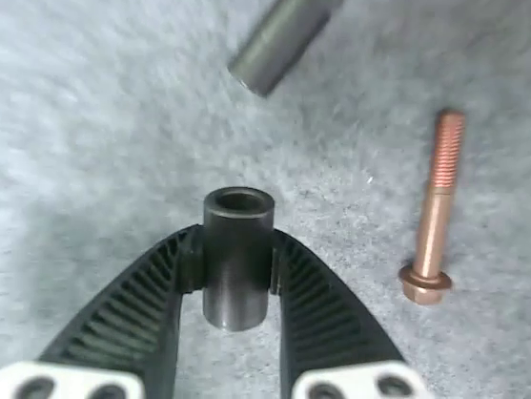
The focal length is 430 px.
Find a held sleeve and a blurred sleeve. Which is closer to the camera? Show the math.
Held sleeve: pixel (238, 218), depth ~ 10.9 cm
Blurred sleeve: pixel (283, 31), depth ~ 13.6 cm
Depths: 10.9 < 13.6
Closer: held sleeve
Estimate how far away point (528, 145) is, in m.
0.161
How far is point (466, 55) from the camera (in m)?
0.150
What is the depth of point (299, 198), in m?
0.173
